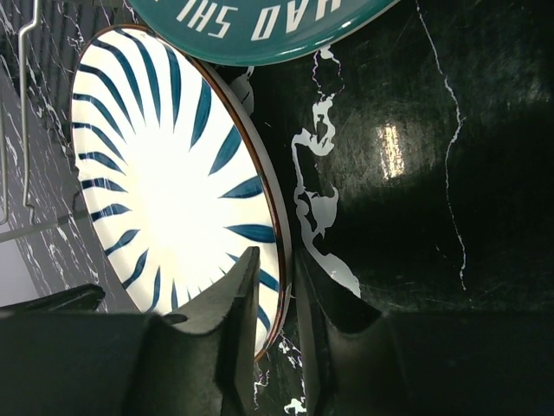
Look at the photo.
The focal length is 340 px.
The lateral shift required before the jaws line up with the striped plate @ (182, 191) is 6cm left.
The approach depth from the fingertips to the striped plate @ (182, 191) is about 5cm.
